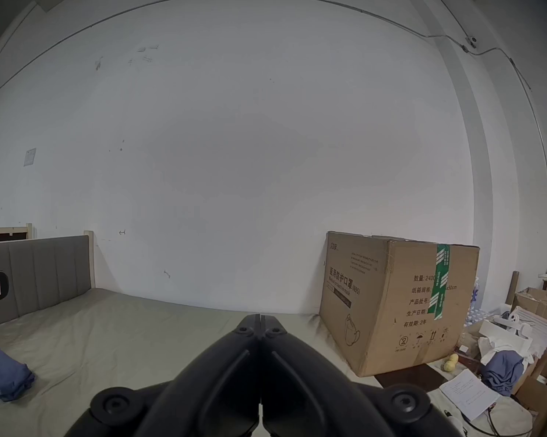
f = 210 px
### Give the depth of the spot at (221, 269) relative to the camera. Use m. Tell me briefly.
The spot at (221, 269) lies at roughly 1.129 m from the camera.

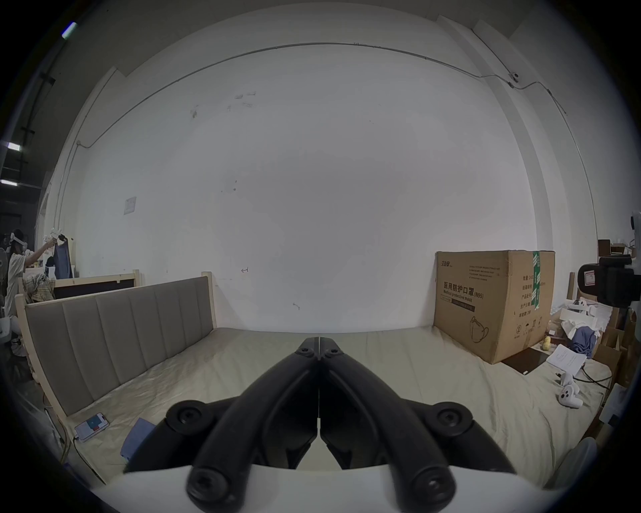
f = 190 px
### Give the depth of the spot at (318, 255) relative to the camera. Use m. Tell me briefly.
The spot at (318, 255) lies at roughly 1.142 m from the camera.

